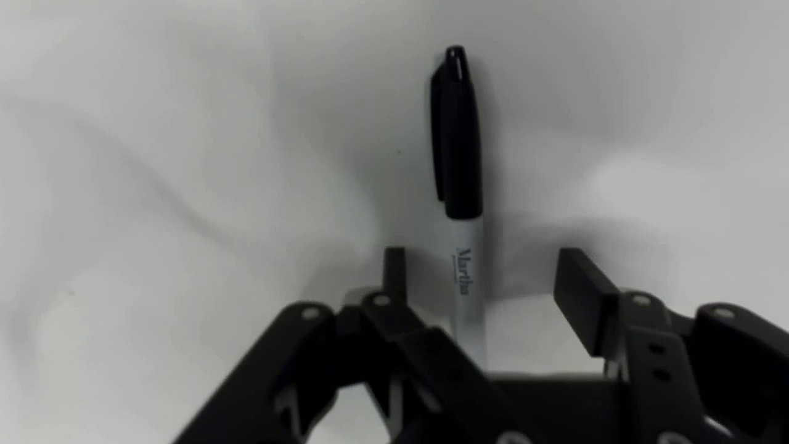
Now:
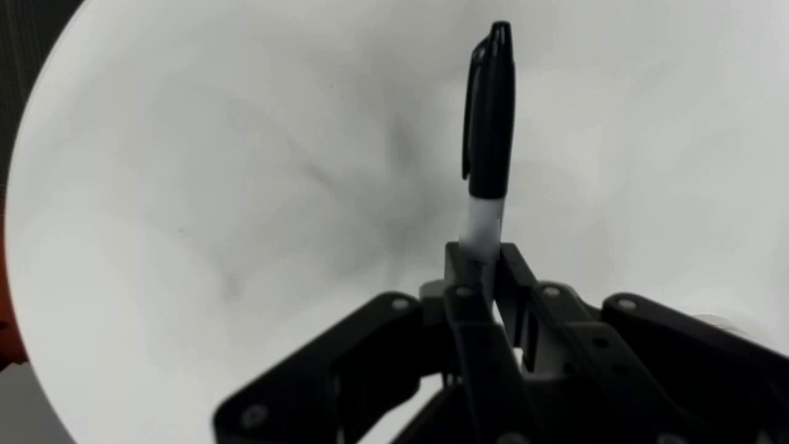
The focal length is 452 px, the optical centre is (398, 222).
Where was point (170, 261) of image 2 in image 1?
[50, 329]
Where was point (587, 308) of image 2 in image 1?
on the gripper
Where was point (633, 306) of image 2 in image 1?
on the gripper
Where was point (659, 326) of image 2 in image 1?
on the gripper
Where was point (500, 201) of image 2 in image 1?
moved
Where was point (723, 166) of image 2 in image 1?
out of view
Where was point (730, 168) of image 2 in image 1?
out of view
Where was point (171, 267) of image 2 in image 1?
[49, 338]
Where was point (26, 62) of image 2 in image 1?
out of view
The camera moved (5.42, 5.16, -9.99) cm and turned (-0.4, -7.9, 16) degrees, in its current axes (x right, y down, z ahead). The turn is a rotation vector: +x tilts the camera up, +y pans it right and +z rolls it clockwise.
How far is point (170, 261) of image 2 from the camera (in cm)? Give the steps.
Match in image 1: (50, 329)
Lens distortion: small
Without the rotation = (50, 329) rotated by (0.4, 7.9, -16) degrees = (178, 393)
Disparity in y = 393 - 261 = 132 px
Pixels from centre = 393 - 222 = 171 px
Depth = (focal length * move down - pixels from centre * move ahead) / disparity = (452 * 5.16 - 171 * (-9.99)) / 132 = (2332.32 - (-1708.29)) / 132 = 4040.61 / 132 = 30.6 cm
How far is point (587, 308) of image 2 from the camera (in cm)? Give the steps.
Match in image 1: it moves with the camera, so can't triangulate
Estimated depth: about 12.8 cm
